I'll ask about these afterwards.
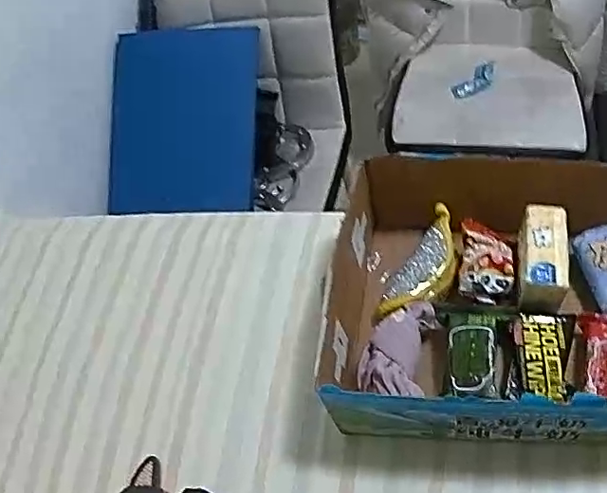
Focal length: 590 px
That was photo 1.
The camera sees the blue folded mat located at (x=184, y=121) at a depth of 42.7 in.
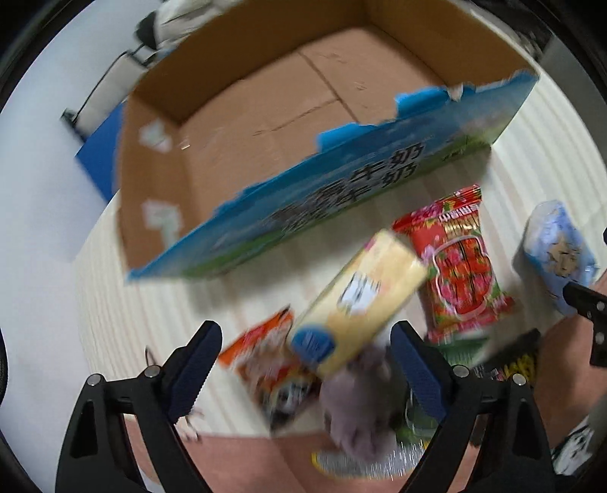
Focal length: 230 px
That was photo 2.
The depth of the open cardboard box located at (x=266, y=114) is 8.3 in.
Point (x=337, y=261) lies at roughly 7.4 in from the camera.
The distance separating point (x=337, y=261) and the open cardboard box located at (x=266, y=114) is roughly 6.7 in.
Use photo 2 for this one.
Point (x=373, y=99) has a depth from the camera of 7.0 in.
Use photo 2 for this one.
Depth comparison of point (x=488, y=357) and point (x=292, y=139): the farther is point (x=292, y=139).
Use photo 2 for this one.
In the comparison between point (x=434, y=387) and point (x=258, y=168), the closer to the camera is point (x=434, y=387).
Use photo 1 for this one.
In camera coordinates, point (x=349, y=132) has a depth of 49.4 in.
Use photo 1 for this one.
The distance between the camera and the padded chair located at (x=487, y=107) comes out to 47.1 in.
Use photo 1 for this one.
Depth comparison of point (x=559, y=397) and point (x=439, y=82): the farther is point (x=439, y=82).
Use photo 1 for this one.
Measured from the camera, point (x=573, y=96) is 46.5 in away.
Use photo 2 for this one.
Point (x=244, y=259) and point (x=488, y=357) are 9.1 in apart.
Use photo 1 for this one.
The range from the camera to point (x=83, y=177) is 40.8 in.
